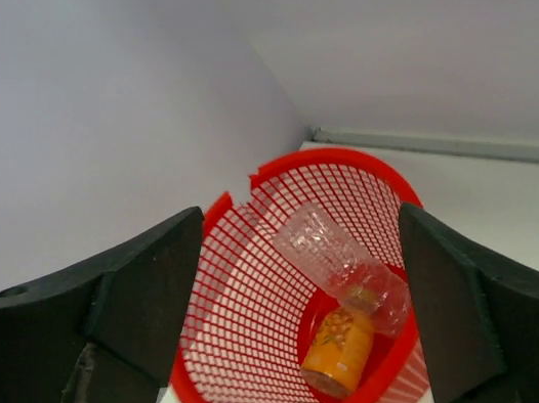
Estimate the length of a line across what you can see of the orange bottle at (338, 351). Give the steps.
Actual span ≈ 5.8 cm
Opposite edges: (312, 342), (366, 362)
Span in the image = √((366 − 312)² + (362 − 342)²) = 58 px
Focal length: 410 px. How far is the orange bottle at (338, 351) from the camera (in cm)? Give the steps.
Distance = focal length × actual span ÷ span in the image = 410 × 5.8 ÷ 58 = 41.0 cm
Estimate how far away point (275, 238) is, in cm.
45.6
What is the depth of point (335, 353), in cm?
40.4
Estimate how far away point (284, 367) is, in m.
0.44
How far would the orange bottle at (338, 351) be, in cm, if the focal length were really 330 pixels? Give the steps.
Distance = focal length × actual span ÷ span in the image = 330 × 5.8 ÷ 58 = 33.0 cm
